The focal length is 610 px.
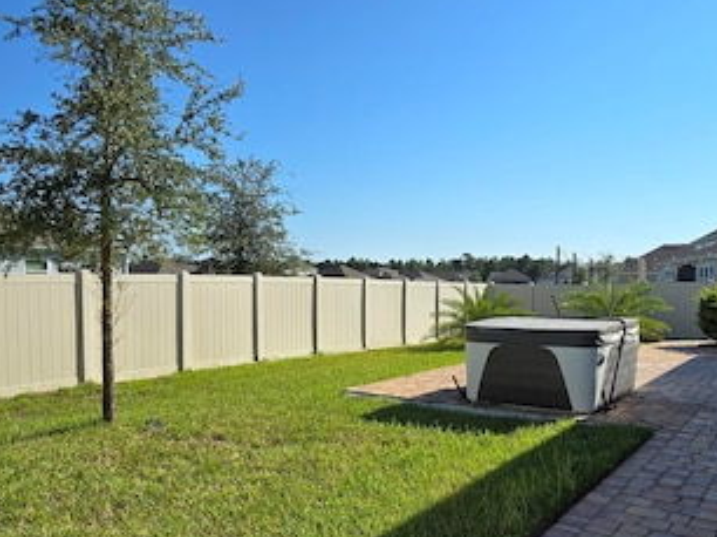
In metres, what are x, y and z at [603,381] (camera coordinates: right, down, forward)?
(2.76, 1.29, 6.51)

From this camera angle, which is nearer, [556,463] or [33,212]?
[556,463]

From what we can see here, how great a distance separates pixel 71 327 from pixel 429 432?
18.7 ft

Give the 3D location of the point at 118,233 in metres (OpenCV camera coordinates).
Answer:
(-2.32, -0.30, 6.21)

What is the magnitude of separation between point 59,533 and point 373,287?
11008mm

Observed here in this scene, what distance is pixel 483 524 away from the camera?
11.1 feet

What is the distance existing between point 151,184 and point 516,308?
12.3 metres

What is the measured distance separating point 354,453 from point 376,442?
0.39 meters

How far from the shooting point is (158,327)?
32.6ft

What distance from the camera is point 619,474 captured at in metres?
4.38

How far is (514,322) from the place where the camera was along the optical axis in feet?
24.3

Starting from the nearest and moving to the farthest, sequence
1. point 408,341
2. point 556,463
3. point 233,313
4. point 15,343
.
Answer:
point 556,463
point 15,343
point 233,313
point 408,341

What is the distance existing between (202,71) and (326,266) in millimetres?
36248

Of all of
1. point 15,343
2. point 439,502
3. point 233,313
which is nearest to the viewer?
point 439,502

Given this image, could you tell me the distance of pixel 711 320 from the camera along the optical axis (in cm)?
1329

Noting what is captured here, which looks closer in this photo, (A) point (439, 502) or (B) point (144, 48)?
(A) point (439, 502)

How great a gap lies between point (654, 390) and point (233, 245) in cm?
1576

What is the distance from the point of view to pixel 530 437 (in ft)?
17.8

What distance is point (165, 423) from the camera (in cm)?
637

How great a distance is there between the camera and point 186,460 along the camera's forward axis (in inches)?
199

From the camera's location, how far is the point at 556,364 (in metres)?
6.40

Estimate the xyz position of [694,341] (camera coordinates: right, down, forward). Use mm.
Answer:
(8894, 1970, 15242)

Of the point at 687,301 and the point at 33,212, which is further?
the point at 687,301
